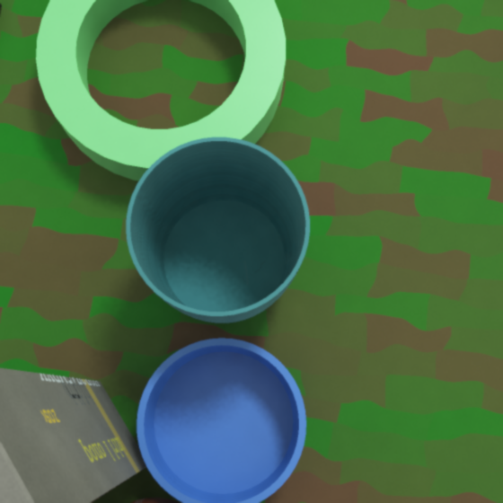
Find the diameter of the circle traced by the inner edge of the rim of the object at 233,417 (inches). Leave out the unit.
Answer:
2.4
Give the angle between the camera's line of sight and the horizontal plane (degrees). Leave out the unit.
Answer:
79
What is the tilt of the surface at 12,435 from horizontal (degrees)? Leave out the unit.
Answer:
90
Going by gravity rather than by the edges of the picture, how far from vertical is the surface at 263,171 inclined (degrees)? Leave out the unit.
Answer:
2
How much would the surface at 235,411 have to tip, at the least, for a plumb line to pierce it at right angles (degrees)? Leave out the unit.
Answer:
0
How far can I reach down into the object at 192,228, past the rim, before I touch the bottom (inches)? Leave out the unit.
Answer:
2.7
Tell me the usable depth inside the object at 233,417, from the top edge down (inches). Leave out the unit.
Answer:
0.9
